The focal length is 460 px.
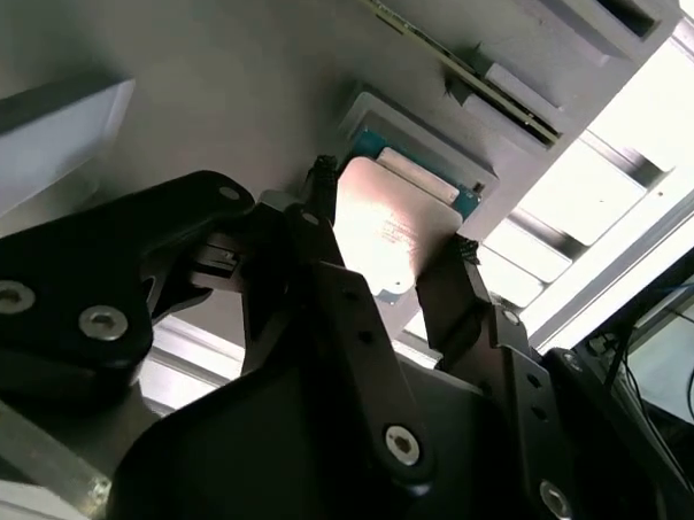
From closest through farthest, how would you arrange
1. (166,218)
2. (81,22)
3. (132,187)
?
(166,218), (81,22), (132,187)

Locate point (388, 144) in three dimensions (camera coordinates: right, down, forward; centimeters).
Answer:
(1.3, -3.5, 13.8)

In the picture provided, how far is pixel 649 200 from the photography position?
0.586 feet

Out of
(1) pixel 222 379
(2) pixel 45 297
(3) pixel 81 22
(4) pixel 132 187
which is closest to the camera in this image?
(2) pixel 45 297

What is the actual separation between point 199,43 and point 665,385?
1.461 metres

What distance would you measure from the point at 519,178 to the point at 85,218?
142mm

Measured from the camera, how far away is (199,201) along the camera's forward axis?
0.328ft

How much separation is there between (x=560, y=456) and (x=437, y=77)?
12.0 cm

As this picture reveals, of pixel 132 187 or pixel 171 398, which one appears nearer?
pixel 132 187

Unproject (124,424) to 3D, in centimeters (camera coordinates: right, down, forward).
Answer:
(-3.1, 2.3, 6.4)

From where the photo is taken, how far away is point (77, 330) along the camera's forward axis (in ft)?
0.205

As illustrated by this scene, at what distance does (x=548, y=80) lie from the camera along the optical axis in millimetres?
149

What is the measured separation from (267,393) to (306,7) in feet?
0.401

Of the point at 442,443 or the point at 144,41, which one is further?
the point at 144,41

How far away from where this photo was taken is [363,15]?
0.142m

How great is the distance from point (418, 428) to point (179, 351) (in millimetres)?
195

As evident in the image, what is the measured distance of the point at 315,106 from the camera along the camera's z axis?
15.8 centimetres

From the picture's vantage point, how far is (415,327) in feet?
0.717

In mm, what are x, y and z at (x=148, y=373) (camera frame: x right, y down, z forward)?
(-105, 61, 243)

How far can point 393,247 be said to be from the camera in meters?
0.150

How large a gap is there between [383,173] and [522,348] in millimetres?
63

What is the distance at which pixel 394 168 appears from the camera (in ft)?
0.454
